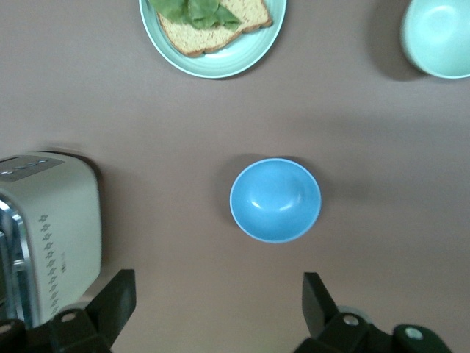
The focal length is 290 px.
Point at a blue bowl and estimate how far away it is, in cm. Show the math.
Location: (275, 194)
Edges: (230, 200), (320, 200)
Span in pixels = 320 - 230 = 90 px
True span ≈ 13.8 cm
Depth = focal length · true span / span in pixels = 290 · 13.8 / 90 = 44.5 cm
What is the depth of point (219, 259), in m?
0.526
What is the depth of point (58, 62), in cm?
44.1
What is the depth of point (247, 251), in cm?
51.7
